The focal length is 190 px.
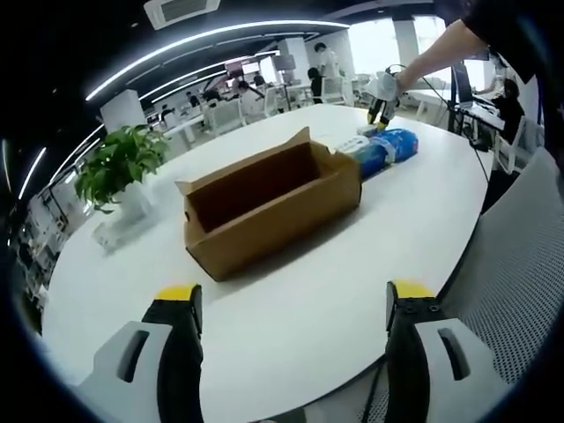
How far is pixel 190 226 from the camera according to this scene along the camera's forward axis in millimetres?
257

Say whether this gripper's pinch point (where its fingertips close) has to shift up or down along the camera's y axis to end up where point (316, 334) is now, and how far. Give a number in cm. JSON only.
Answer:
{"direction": "down", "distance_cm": 10.3}

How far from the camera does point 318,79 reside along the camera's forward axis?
2.718 m

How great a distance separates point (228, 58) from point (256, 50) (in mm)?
949

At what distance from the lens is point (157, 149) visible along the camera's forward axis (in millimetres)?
497

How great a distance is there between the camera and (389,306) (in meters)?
0.086

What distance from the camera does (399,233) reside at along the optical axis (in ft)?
0.866

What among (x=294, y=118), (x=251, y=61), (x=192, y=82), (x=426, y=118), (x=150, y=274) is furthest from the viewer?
(x=192, y=82)

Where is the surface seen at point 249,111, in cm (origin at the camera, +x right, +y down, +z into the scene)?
(-61.0, -143.3, 257.1)

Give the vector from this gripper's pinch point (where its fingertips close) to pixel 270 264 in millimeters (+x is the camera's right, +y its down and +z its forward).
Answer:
(-27, 41, 152)

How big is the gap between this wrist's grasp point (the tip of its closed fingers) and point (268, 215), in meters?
0.128

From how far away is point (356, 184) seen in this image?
0.989ft

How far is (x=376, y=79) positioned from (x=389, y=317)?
462mm

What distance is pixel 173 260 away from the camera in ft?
1.044

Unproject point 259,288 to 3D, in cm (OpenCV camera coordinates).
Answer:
(-4.3, 12.0, 24.7)

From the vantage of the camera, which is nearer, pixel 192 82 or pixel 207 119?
pixel 207 119

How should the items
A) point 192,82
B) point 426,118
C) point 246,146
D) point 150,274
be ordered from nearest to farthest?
point 150,274 → point 246,146 → point 426,118 → point 192,82

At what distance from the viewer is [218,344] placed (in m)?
0.185

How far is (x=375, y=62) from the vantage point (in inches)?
144.69

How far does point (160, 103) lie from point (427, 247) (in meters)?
6.862

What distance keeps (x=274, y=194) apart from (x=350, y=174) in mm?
179

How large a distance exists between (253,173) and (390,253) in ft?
0.949

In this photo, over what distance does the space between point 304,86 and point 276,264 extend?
4064mm

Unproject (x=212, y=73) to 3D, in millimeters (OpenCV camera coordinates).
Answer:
(-2496, -4269, 4587)

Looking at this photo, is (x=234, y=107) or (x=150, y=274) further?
(x=234, y=107)

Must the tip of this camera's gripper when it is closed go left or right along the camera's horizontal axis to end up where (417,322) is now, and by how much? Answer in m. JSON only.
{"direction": "right", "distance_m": 0.059}

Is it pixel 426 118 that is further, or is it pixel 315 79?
pixel 315 79
